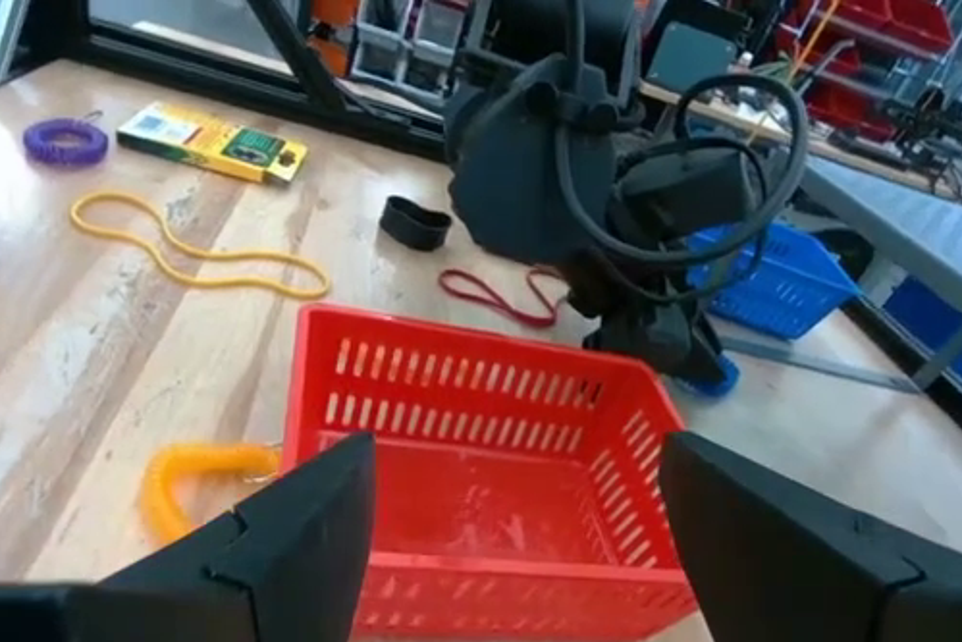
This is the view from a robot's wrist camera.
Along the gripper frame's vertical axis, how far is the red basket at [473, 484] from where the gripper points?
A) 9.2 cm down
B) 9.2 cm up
A) 9.2 cm down
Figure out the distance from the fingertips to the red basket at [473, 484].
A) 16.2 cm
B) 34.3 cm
A) 16.2 cm
